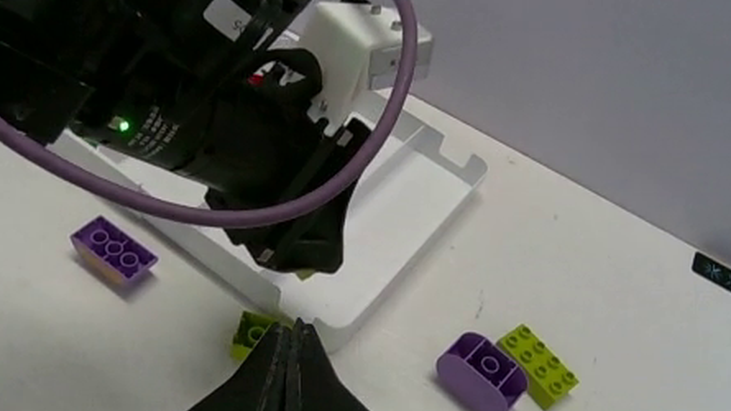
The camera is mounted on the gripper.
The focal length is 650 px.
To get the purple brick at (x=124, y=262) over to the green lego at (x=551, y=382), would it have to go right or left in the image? right
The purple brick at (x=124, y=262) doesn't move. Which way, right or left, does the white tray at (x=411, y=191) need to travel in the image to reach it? left
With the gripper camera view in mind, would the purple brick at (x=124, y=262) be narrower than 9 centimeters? Yes.
